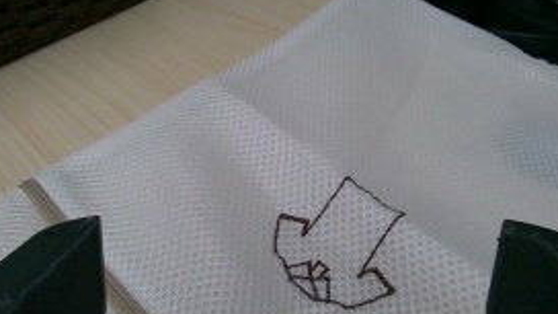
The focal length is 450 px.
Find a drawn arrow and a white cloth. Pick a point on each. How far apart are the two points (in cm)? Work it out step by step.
Drawn arrow: pixel (327, 249), depth ≈ 21.0 cm
White cloth: pixel (388, 99), depth ≈ 28.5 cm
Offset in the image plane ≈ 10.3 cm
Depth offset = 28.5 - 21.0 = 7.5 cm
Straight-line distance = √(offset in the image plane² + depth offset²) = √(10.3² + 7.5²) = 12.7 cm
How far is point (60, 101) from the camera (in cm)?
28.5
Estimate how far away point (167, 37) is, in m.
0.329
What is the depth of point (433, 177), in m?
0.243
